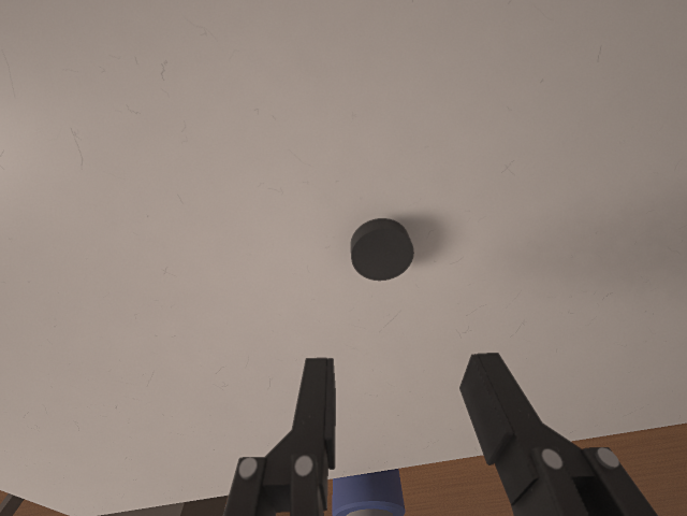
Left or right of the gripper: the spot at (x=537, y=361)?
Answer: right
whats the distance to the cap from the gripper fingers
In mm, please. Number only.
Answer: 59
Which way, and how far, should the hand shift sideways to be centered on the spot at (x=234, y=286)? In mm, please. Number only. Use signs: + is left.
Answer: 86
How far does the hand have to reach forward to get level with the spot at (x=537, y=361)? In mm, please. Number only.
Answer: 65
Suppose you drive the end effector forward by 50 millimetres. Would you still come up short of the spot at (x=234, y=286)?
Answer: Yes
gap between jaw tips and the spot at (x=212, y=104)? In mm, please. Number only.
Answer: 133
